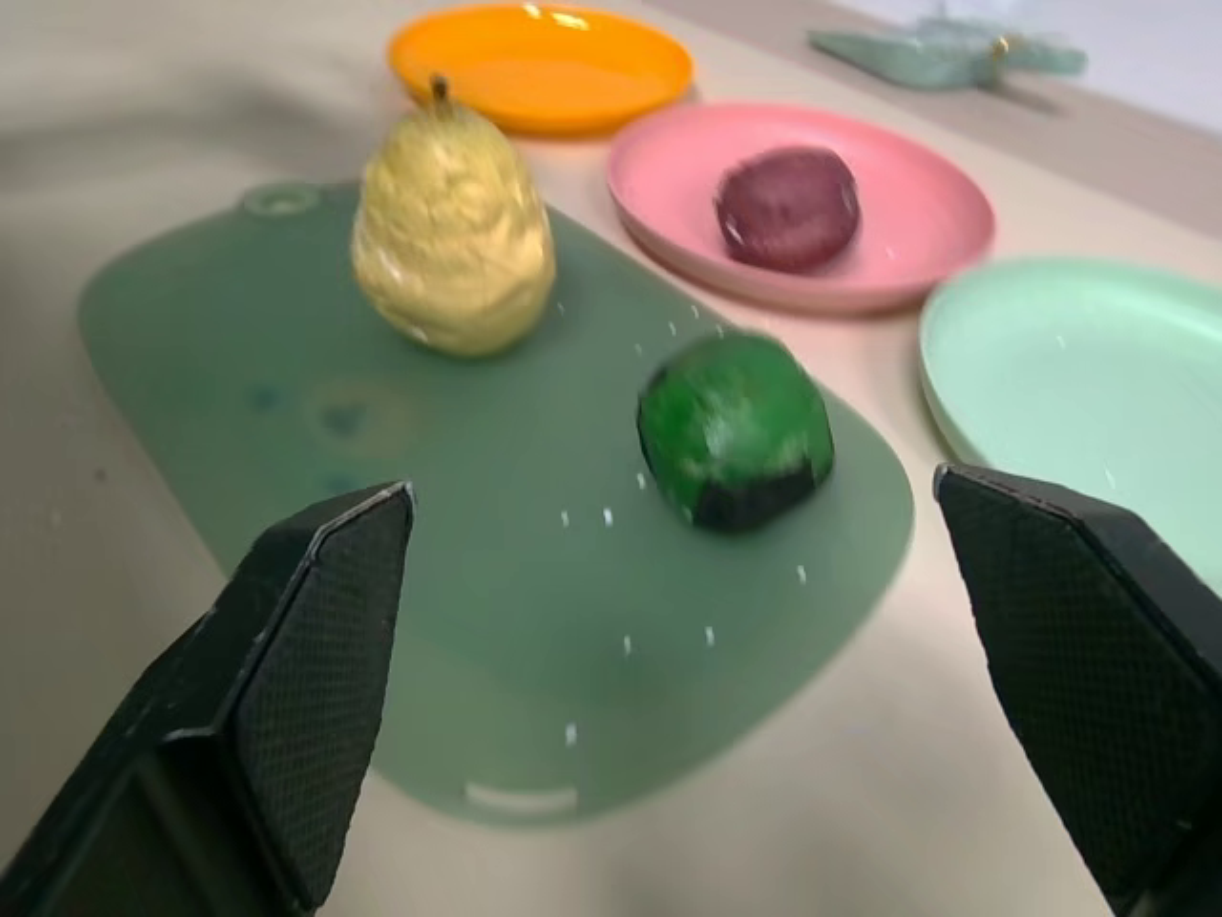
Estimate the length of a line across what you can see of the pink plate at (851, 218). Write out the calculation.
Real size ≈ 19.3 cm
Edges: (607, 166), (988, 248)
Apparent size = √((988 - 607)² + (248 - 166)²) = 390 px
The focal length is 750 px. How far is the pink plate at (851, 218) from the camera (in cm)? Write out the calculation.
Distance from the camera = focal length × real size / apparent size = 750 × 19.3 / 390 = 37.1 cm
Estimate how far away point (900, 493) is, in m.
0.26
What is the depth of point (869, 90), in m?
0.54
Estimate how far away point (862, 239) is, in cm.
37.0
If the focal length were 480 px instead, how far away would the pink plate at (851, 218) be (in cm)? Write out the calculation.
Distance from the camera = focal length × real size / apparent size = 480 × 19.3 / 390 = 23.8 cm
